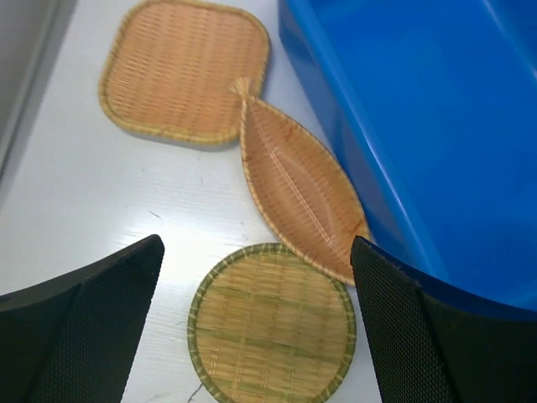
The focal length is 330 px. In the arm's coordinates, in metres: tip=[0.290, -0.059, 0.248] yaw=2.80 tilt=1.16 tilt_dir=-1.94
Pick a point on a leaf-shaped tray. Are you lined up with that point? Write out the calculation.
Leaf-shaped tray: at (298, 197)
Spot straight below the gripper: (252, 274)
Offset right in the image ≈ 0.054 m
Offset up in the image ≈ 0.091 m
Image right, in the arm's axes = (cos(yaw), sin(yaw)) = (cos(2.80), sin(2.80)) = (-0.942, 0.335)
Image up, in the arm's axes = (-sin(yaw), cos(yaw)) = (-0.335, -0.942)
Move = offset right × image right + offset up × image up = 0.054 × (-0.942, 0.335) + 0.091 × (-0.335, -0.942) = (-0.081, -0.068) m
Target = tip + move = (0.290, -0.059) + (-0.081, -0.068) = (0.209, -0.127) m
Distance to move = √((-0.081)² + (-0.068)²) = 0.106 m
Lined up (within 0.02 m)? 0.106 ≥ 0.02, so no
